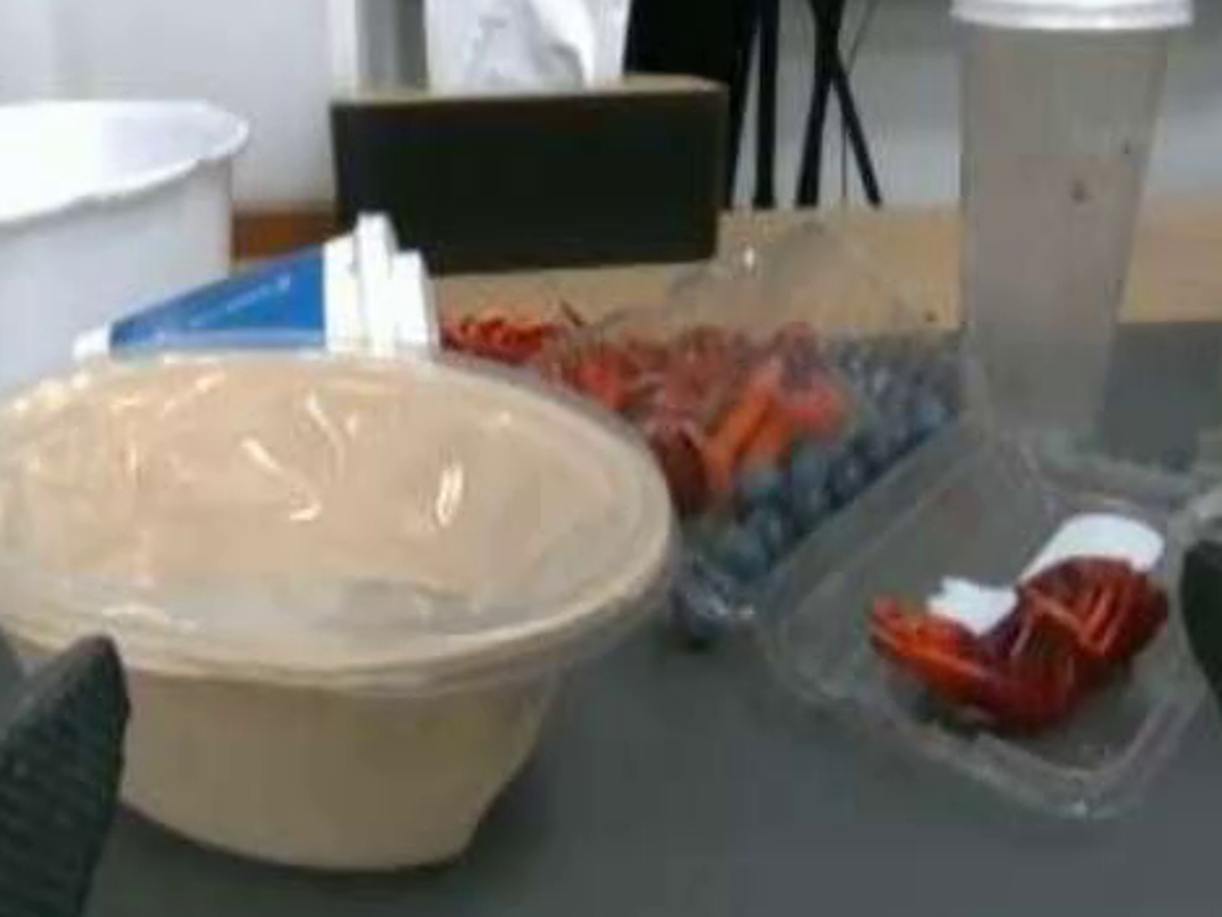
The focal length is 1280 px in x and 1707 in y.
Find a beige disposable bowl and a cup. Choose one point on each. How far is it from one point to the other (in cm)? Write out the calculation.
Beige disposable bowl: pixel (345, 565), depth ≈ 37.3 cm
Cup: pixel (1066, 22), depth ≈ 46.9 cm
Offset across the image ≈ 29.3 cm
Depth offset = 46.9 − 37.3 = 9.6 cm
Distance = √(offset across the image² + depth offset²) = √(29.3² + 9.6²) = 30.8 cm
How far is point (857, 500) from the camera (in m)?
0.43
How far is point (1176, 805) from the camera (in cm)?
33.3
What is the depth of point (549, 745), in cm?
36.2
